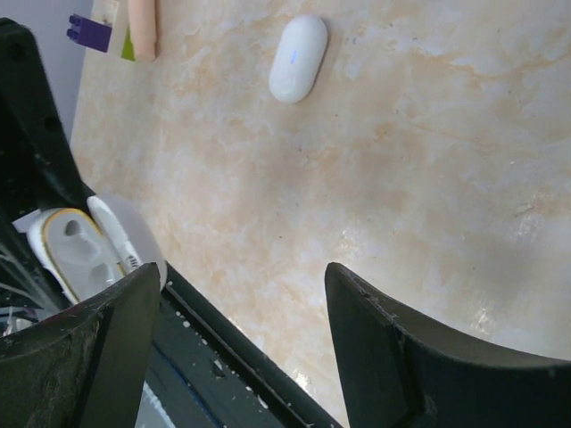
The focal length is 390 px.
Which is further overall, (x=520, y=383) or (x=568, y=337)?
(x=568, y=337)

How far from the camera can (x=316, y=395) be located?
0.994 ft

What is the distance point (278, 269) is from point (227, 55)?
218mm

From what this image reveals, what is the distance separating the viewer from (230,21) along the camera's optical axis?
38.0 centimetres

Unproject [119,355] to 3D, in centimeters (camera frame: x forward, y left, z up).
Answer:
(9.6, 4.3, -3.7)

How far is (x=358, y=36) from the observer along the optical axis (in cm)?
28.6

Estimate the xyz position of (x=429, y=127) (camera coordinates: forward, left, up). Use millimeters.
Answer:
(251, -90, 54)

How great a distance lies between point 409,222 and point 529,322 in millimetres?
84

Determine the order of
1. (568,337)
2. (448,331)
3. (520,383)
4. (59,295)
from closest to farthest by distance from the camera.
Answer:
1. (520,383)
2. (448,331)
3. (59,295)
4. (568,337)

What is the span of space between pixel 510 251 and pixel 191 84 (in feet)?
1.13

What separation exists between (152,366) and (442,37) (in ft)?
1.45

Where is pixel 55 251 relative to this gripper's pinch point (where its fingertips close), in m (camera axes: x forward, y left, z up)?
(0.000, 0.076, 0.006)

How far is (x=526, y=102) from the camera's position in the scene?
8.57 inches

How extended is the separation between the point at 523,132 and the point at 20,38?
25.1 centimetres

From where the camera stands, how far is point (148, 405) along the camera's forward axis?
18.12 inches

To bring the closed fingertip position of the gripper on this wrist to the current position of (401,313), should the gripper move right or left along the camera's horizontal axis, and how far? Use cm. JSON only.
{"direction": "right", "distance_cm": 4.5}

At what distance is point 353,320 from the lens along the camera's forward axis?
0.11m

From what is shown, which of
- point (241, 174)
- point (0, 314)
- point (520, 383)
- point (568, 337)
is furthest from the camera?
point (0, 314)

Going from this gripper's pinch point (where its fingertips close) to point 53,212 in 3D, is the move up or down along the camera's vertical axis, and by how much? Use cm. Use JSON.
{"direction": "up", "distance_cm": 2.2}

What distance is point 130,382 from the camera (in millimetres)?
107

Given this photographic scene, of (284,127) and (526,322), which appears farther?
(284,127)

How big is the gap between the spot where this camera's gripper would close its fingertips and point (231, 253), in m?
0.23

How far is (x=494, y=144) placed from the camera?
227 millimetres

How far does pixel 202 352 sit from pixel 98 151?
371 mm

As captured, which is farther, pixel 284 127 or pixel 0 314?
pixel 0 314

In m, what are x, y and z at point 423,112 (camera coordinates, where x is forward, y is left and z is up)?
(0.254, -0.087, 0.064)

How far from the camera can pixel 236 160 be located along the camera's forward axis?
14.53 inches
